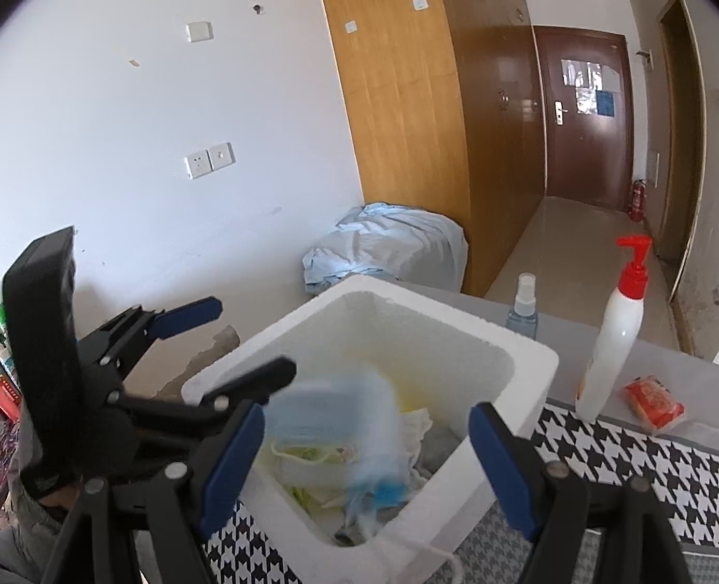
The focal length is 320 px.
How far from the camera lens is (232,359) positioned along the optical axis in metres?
0.205

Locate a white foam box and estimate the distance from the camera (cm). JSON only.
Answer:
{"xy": [516, 383], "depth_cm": 14.7}

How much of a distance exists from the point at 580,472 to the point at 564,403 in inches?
3.51

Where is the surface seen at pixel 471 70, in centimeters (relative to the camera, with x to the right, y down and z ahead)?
(47.8, -98.6, 108.2)

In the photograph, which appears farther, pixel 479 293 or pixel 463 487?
pixel 479 293

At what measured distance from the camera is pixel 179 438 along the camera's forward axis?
0.111 metres

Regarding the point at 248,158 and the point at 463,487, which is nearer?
the point at 463,487

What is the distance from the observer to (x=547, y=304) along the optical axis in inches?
61.37

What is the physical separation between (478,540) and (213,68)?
136.6 centimetres

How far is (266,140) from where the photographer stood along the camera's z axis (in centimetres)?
111.9

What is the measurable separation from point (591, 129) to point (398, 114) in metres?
2.666

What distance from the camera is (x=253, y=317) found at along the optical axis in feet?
4.146

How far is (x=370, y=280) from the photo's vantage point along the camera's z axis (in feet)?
0.859

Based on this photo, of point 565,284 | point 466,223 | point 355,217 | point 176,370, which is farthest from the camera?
point 565,284

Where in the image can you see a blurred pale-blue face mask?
(345, 424)

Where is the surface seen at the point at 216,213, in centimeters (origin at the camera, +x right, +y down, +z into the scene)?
(-51.2, -29.0, 103.8)

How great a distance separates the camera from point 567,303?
1528mm

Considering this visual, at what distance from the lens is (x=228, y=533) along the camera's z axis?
22.8 cm
